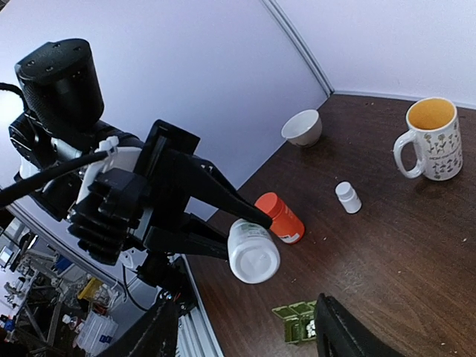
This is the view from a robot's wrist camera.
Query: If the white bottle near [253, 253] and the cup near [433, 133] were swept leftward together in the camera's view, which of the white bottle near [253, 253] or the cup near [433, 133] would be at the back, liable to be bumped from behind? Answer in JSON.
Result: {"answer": "the cup"}
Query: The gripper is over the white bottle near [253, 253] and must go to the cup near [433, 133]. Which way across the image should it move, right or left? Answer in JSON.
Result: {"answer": "right"}
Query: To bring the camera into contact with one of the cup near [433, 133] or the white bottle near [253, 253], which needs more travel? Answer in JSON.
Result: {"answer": "the cup"}
